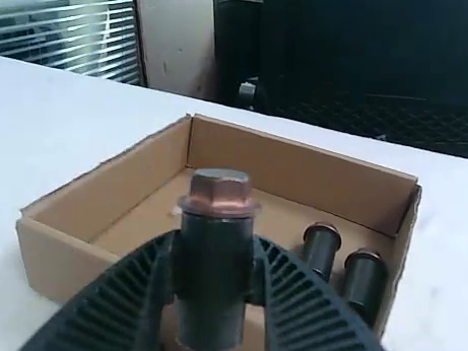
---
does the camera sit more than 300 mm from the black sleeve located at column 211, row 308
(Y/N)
N.
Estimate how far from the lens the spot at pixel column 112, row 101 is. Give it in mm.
Its depth is about 469 mm.
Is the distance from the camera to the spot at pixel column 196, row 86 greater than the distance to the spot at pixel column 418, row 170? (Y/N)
Y.
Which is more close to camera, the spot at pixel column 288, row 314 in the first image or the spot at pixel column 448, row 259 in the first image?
The spot at pixel column 288, row 314 in the first image sits closer.
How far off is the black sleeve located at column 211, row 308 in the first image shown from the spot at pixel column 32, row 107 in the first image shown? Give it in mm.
The distance is about 381 mm.
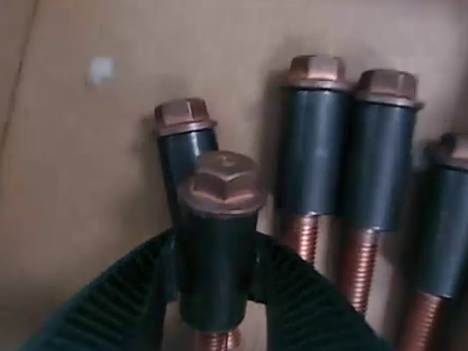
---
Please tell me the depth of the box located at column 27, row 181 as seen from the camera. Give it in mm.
149 mm.
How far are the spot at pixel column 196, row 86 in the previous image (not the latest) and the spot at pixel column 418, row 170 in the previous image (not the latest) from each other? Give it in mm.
Best guess: 946 mm.
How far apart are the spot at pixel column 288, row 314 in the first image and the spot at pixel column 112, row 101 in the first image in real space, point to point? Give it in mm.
Straight line: 413 mm.
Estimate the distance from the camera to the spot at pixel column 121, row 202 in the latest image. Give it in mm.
147 mm from the camera.
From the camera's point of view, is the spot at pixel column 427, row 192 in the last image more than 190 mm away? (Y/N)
N.
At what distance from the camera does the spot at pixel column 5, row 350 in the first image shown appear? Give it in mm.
198 mm from the camera.
